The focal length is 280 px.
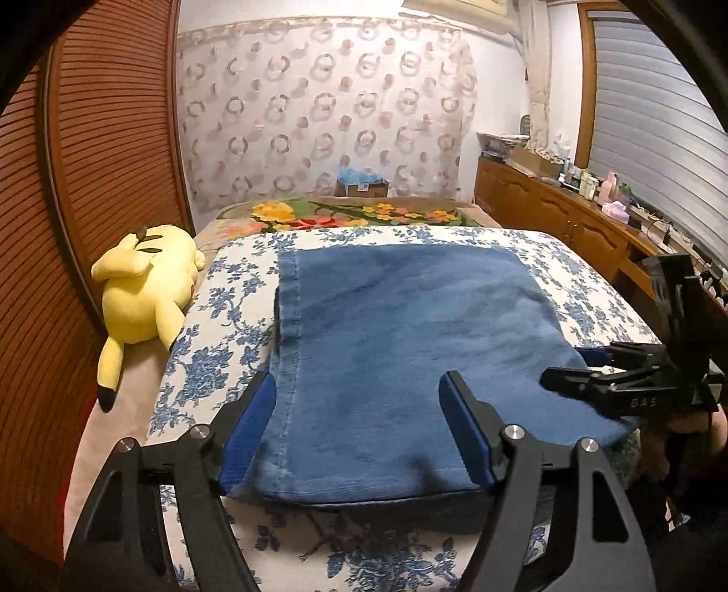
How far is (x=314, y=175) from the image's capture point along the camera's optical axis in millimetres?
1840

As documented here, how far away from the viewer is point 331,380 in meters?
0.181

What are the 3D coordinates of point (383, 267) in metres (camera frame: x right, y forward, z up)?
(0.023, 0.244, 0.033)

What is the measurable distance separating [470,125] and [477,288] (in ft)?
7.106

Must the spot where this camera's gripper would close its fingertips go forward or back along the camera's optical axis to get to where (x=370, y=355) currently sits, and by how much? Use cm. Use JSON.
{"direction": "forward", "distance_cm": 6.5}

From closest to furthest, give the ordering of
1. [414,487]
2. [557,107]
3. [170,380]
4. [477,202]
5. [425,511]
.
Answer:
[414,487]
[425,511]
[170,380]
[557,107]
[477,202]

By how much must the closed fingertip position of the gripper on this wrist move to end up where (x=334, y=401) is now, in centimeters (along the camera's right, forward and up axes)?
(-1.4, 3.7, -2.4)

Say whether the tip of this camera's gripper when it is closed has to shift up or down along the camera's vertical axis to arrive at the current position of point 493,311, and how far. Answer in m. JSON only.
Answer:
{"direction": "up", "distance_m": 0.030}

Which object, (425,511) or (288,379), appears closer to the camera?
(425,511)

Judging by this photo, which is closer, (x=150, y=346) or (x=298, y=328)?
(x=298, y=328)

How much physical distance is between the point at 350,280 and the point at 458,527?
0.673ft

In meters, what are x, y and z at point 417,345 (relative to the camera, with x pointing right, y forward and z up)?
(0.043, 0.198, -0.029)

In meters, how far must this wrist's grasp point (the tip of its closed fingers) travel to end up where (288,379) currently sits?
0.071

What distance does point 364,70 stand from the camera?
1.421m

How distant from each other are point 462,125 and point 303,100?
3.854 feet

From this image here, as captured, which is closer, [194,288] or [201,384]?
[201,384]

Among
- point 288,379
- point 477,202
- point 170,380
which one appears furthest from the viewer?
point 477,202

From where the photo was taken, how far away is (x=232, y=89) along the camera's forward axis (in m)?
1.346

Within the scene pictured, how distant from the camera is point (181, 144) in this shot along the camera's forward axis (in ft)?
4.885

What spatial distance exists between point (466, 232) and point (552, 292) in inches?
7.52

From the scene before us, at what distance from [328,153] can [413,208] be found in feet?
2.796

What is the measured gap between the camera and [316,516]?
137 mm

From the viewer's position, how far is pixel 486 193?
1.923m

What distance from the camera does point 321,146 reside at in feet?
5.663

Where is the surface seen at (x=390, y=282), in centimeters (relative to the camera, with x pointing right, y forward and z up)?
(2.8, 23.7, 2.0)

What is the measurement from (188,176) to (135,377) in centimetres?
181.8

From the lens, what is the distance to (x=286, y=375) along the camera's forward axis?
0.186 metres
